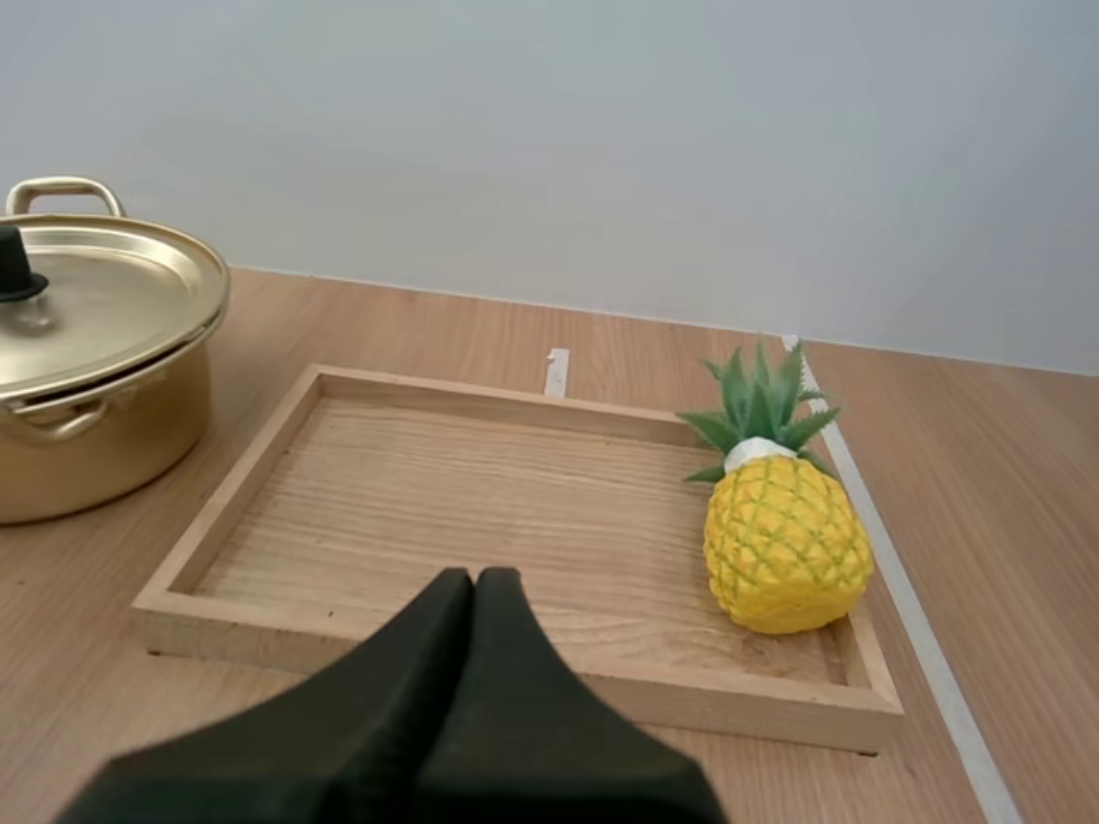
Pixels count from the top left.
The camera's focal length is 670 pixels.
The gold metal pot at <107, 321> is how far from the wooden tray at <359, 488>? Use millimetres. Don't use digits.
One hundred twenty-four millimetres
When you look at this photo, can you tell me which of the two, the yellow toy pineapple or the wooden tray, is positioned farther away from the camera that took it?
The wooden tray
